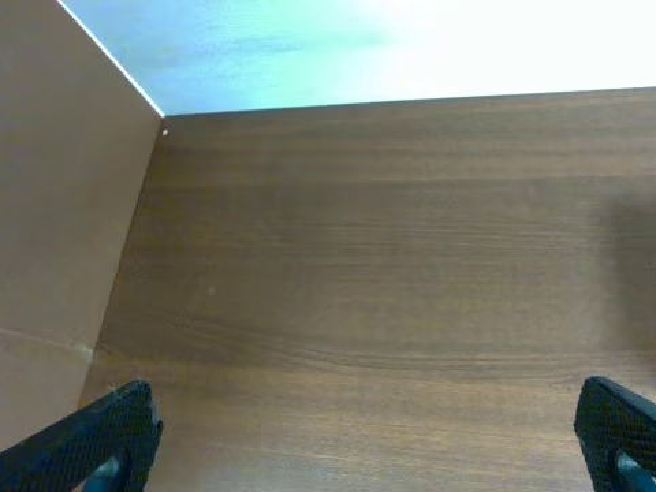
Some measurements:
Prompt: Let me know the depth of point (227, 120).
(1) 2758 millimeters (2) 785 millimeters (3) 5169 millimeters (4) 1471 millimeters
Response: (2) 785 millimeters

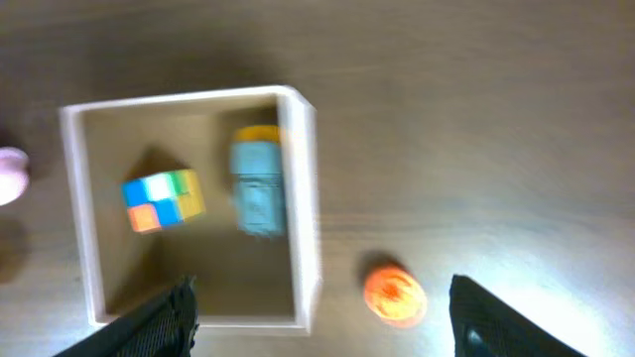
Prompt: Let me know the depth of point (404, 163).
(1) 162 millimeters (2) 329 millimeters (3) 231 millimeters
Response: (2) 329 millimeters

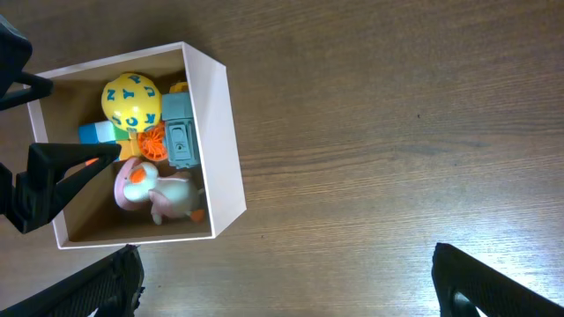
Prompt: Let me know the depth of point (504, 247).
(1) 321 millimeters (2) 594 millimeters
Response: (1) 321 millimeters

